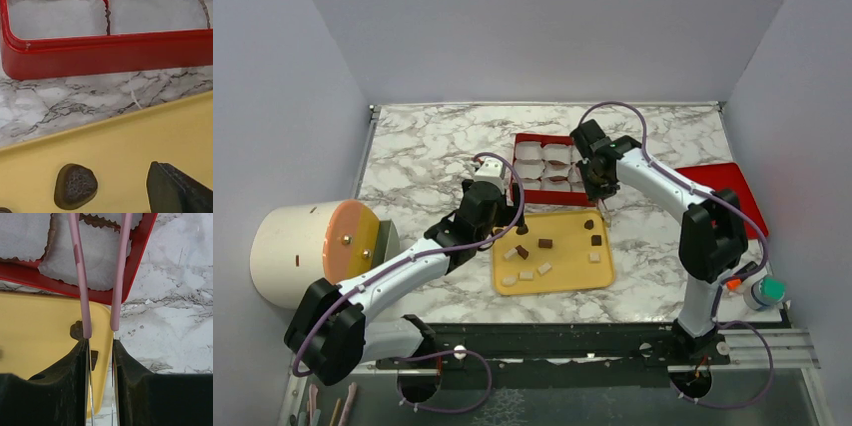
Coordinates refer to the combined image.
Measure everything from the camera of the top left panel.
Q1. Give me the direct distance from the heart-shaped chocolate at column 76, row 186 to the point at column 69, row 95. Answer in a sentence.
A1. Taking depth into account, the heart-shaped chocolate at column 76, row 186 and the point at column 69, row 95 are 7.3 cm apart.

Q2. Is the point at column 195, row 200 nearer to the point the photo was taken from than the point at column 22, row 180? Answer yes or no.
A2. Yes

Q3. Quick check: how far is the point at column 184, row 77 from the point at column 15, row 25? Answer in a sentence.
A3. The 3D distance between the point at column 184, row 77 and the point at column 15, row 25 comes to 14.4 cm.

